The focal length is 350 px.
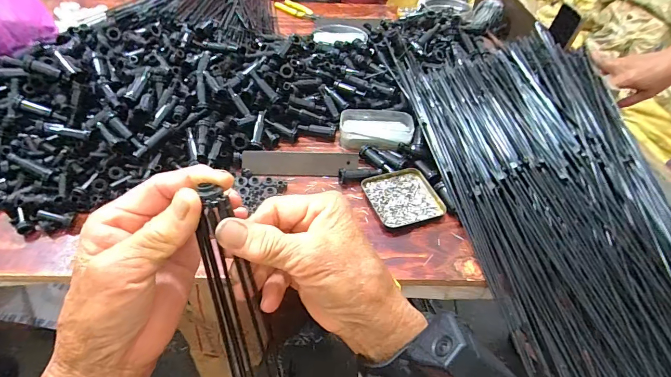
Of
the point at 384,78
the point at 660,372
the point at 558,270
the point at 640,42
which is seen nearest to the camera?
the point at 660,372

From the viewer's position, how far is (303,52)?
0.694 metres

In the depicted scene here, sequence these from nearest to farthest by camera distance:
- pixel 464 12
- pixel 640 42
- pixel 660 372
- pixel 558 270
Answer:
pixel 660 372 < pixel 558 270 < pixel 464 12 < pixel 640 42

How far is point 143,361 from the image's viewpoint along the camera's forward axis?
0.702ft

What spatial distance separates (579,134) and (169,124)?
1.882 feet

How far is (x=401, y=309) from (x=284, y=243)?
8.4 centimetres

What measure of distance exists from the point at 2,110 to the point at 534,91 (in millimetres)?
792

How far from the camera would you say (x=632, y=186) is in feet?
1.421

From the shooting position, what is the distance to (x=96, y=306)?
0.182 m

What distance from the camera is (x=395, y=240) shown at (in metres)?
0.469

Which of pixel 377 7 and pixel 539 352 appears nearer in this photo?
pixel 539 352

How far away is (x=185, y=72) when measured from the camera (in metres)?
0.600

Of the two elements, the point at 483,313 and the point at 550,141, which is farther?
the point at 550,141

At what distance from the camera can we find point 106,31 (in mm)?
681

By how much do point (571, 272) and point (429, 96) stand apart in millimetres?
326

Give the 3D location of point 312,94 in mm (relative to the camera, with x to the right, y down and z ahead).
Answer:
(-41, -170, 637)

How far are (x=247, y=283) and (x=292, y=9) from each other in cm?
92.3

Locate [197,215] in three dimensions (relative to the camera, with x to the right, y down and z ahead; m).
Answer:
(-0.081, 0.016, 0.206)

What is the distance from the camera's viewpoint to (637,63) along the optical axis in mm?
549

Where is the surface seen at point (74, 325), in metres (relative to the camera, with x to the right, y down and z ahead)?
(-0.138, 0.073, 0.188)

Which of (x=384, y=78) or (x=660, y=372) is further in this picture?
(x=384, y=78)

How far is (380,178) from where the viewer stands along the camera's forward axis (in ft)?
1.754

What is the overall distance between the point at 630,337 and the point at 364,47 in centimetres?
59.1
